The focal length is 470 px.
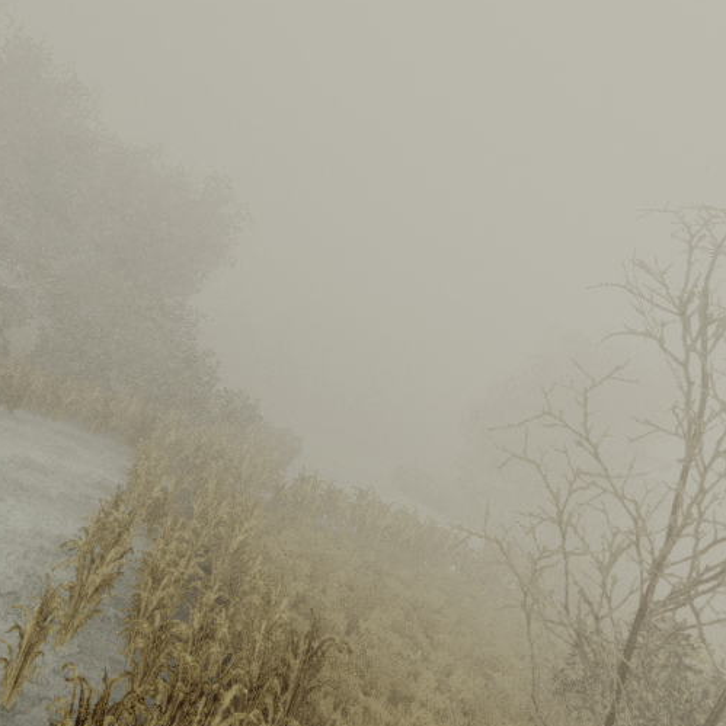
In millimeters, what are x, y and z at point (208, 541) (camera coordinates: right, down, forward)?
(-3982, 4564, 11925)

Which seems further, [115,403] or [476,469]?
[476,469]

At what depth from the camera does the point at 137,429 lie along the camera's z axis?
63.0ft

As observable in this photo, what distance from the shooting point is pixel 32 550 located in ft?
29.8

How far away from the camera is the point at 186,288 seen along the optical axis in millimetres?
29677

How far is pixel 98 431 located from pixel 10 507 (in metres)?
9.12

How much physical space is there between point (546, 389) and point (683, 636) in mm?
27692

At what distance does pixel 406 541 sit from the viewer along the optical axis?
1821 cm

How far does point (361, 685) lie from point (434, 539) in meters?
10.7

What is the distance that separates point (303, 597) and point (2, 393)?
1407cm

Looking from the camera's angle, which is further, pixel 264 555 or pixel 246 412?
pixel 246 412

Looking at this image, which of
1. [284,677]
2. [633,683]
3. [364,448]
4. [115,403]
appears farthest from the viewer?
[364,448]

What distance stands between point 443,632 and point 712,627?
95.4ft

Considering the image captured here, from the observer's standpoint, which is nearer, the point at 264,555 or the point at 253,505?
the point at 253,505

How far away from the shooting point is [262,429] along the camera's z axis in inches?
1137

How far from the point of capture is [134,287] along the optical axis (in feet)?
85.7

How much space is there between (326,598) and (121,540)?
18.1 feet

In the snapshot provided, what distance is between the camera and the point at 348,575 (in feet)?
46.7

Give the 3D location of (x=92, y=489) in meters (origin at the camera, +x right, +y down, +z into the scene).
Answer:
(-7.91, 3.67, 13.26)

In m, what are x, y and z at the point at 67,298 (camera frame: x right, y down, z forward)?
(-17.89, -3.88, 26.85)

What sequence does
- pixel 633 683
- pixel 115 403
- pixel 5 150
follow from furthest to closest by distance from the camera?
pixel 5 150 → pixel 115 403 → pixel 633 683
